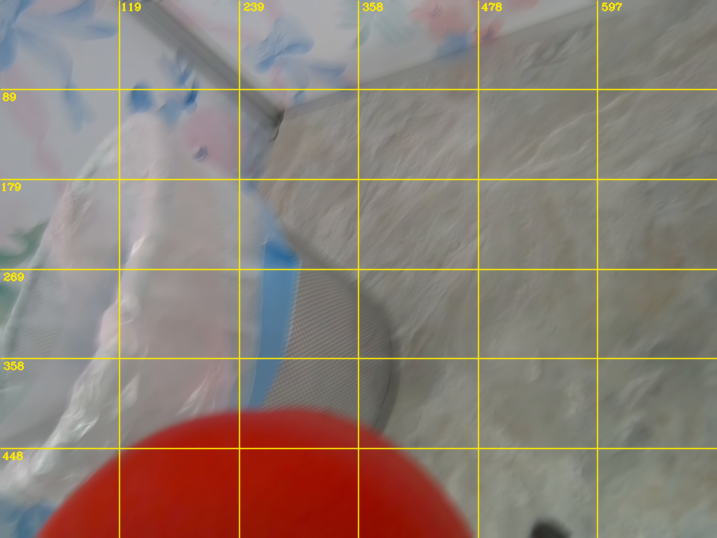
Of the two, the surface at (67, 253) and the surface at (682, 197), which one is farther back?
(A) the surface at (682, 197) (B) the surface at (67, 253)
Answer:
B
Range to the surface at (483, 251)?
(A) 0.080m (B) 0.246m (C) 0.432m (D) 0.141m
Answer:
C
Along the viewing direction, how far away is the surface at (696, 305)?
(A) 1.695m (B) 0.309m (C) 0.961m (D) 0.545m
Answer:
B
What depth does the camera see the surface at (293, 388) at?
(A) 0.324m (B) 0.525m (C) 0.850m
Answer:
A
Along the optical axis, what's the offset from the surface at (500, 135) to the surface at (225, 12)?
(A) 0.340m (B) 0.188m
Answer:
B
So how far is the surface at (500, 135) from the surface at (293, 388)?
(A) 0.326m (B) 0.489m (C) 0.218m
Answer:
A
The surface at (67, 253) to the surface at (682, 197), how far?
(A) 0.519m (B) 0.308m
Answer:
A
